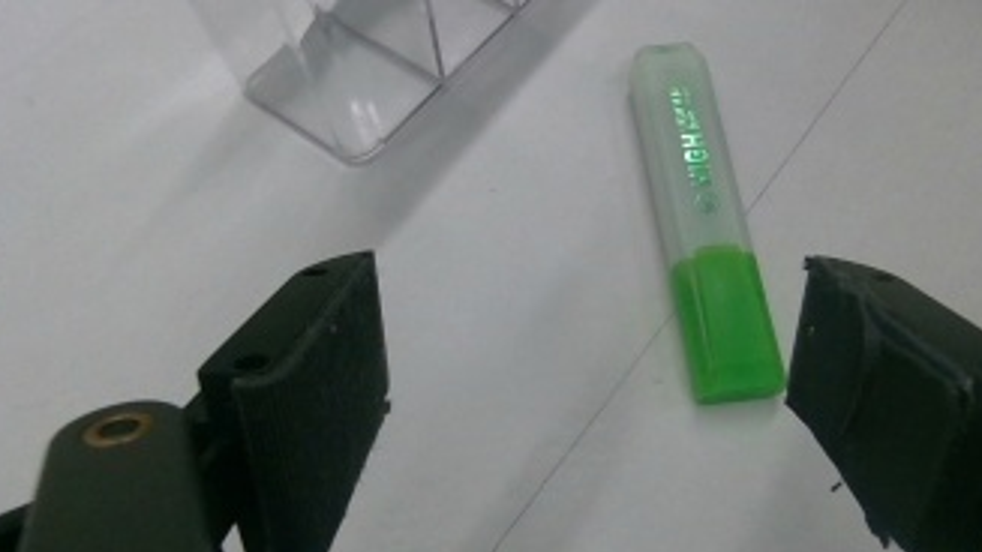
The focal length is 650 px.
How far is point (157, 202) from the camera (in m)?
0.206
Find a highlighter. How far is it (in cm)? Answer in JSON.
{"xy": [716, 283], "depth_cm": 17.6}
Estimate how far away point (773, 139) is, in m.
0.212
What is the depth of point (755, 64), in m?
0.224
